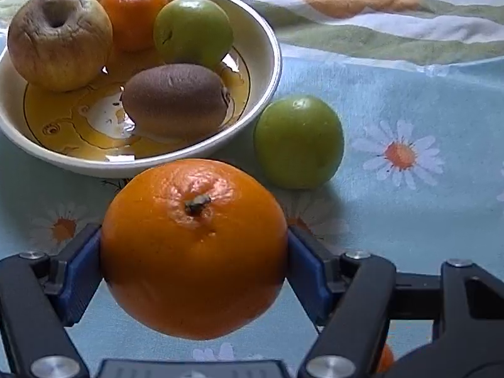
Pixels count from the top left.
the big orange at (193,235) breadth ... 49 mm
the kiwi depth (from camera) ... 279 mm
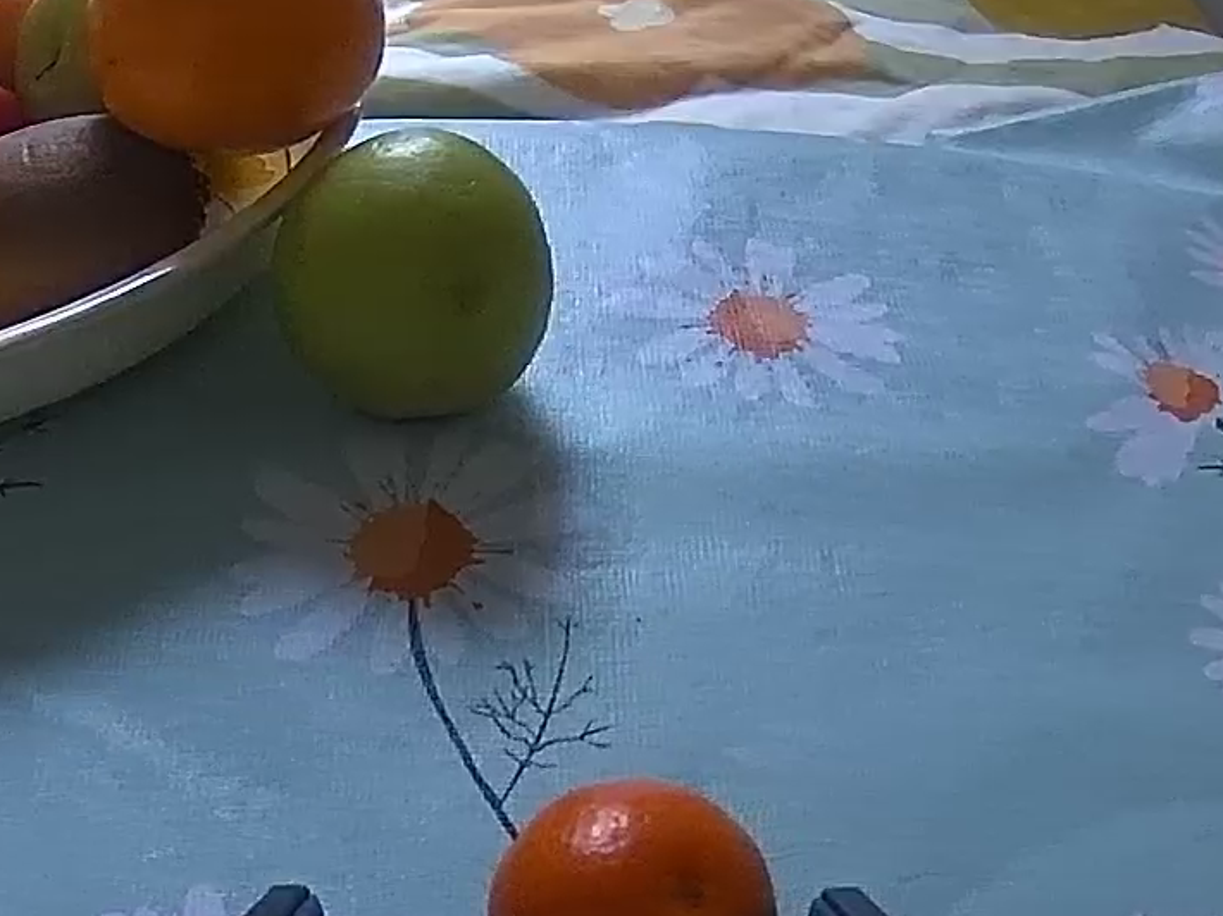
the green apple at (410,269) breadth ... 50 mm
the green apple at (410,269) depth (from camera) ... 217 mm
